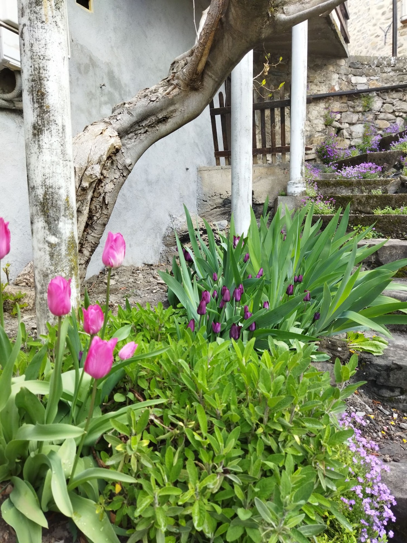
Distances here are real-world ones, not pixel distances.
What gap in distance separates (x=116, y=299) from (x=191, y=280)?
584 millimetres

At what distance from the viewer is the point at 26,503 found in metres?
0.87

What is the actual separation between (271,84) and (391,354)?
685cm

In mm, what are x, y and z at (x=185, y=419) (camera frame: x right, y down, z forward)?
(-48, 390, 1042)

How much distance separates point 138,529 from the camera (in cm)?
88

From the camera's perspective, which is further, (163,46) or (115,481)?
(163,46)

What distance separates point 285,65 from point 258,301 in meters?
7.40

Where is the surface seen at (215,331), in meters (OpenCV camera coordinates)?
(0.05, 0.24, 1.56)

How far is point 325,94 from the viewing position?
7.64m

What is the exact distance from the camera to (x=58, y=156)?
1587 millimetres

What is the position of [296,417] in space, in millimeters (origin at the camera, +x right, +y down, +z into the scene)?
(254, 396, 1071)

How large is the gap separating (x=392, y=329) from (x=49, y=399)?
93.7 inches

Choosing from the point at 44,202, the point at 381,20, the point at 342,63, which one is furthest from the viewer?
the point at 381,20

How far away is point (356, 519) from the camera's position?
3.87 ft

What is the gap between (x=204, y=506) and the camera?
0.88 metres

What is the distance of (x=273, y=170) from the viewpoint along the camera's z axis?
513 centimetres

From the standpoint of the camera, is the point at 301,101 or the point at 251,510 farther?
the point at 301,101

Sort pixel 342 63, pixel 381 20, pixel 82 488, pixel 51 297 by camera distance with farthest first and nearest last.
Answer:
pixel 381 20, pixel 342 63, pixel 82 488, pixel 51 297

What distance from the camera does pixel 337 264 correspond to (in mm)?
2104

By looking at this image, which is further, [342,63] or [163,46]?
[342,63]

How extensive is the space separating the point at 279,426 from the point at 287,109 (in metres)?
7.73

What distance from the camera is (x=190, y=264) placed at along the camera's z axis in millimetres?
2621

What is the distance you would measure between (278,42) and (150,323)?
7204 millimetres
